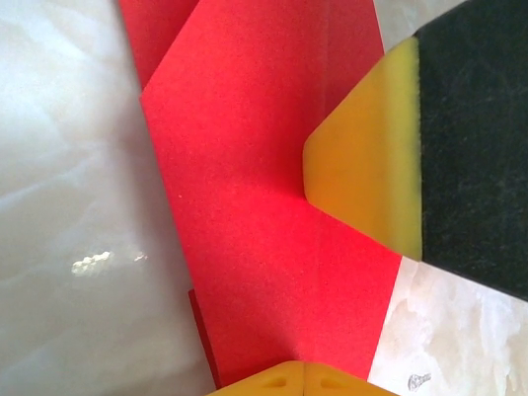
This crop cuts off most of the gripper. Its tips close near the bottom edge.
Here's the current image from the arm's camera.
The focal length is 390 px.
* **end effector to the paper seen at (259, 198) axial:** 1 in
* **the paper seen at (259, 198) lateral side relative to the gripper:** left
